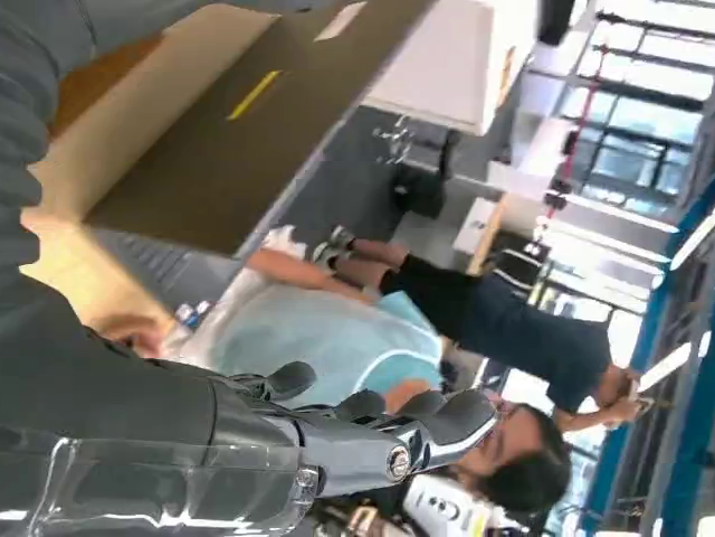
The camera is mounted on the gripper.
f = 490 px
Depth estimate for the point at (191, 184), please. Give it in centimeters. 40.4 centimeters
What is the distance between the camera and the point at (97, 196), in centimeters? 47.3 centimeters
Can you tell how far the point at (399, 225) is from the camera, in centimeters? 325.4 centimeters
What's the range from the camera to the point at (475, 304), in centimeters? 210.6 centimeters
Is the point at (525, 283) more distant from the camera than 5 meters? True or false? False
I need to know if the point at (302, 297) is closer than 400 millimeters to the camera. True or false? False
